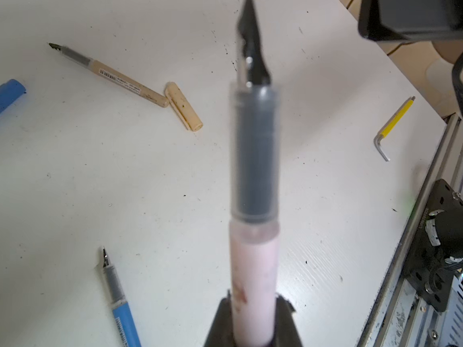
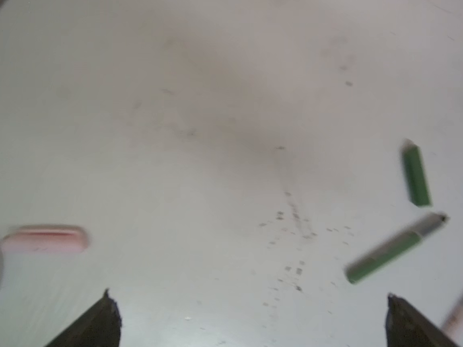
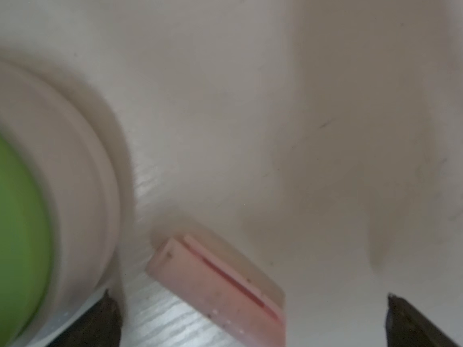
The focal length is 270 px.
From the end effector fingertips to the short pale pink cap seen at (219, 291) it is 0.5 inches.
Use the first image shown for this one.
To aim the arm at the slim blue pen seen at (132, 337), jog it 3.6 inches left and 4.6 inches down.
